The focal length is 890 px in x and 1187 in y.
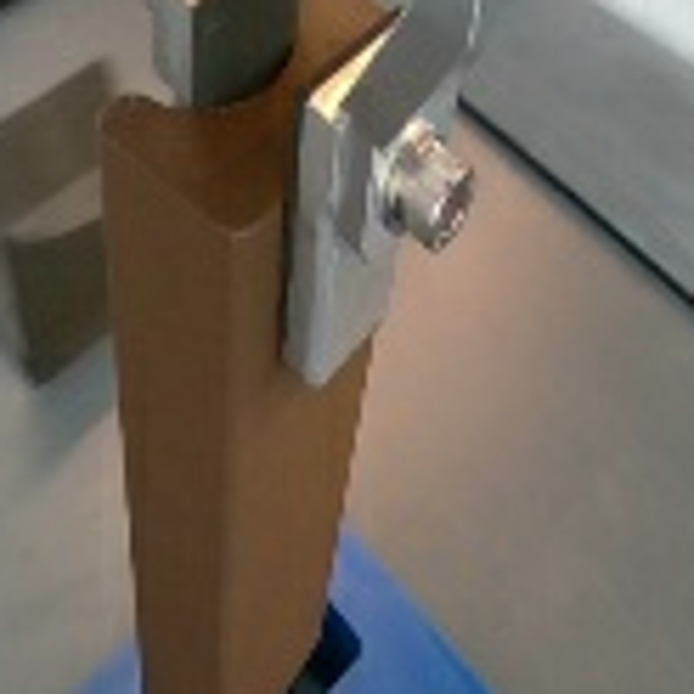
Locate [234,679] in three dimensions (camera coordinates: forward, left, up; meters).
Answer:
(0.205, 0.027, -0.059)

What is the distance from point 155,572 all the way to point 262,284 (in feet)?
0.258

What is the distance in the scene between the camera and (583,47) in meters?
0.525

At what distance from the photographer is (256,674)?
21.6cm

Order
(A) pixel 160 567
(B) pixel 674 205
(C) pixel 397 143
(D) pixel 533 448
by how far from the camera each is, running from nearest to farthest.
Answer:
(C) pixel 397 143 < (A) pixel 160 567 < (D) pixel 533 448 < (B) pixel 674 205

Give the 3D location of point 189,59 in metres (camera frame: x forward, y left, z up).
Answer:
(0.131, 0.023, 0.032)

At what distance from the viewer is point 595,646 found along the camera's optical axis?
14.90 inches

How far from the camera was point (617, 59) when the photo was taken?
0.515m

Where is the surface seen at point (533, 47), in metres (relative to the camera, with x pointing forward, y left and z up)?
(0.539, -0.104, 0.127)

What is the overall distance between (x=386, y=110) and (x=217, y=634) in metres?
0.107

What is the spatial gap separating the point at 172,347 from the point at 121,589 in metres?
0.242

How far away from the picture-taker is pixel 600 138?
1.688 feet

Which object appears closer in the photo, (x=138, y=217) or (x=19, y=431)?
(x=138, y=217)

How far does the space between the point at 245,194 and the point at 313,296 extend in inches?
0.62

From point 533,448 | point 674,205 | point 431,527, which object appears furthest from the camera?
point 674,205

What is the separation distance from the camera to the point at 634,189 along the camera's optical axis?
0.503 meters

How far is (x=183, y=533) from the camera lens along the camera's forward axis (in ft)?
0.584

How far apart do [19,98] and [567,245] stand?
327 millimetres

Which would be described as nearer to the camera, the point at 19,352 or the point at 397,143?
the point at 397,143

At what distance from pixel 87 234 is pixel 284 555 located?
0.778ft

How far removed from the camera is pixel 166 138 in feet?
0.439

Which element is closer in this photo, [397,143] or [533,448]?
[397,143]

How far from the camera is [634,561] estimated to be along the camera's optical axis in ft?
1.319
